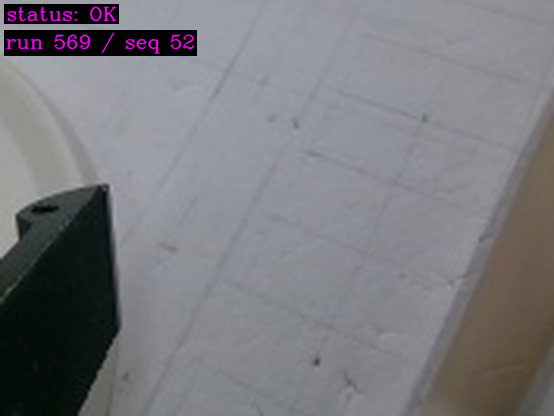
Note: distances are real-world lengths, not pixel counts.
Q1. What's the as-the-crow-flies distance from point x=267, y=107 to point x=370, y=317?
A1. approx 6.4 centimetres

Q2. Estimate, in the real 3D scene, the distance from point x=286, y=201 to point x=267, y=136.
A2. That's roughly 2.0 centimetres.

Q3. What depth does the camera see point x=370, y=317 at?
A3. 15.6 centimetres or so.

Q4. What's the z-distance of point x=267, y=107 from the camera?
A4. I'd estimate 18.4 centimetres.

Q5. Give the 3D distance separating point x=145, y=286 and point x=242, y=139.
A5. Just about 4.6 centimetres.

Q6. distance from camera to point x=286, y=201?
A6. Approximately 17.2 centimetres.

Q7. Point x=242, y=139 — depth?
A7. It's roughly 18.1 centimetres from the lens.

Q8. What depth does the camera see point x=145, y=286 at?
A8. Roughly 16.8 centimetres from the viewpoint.

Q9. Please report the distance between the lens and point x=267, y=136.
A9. Looks like 18.0 centimetres.

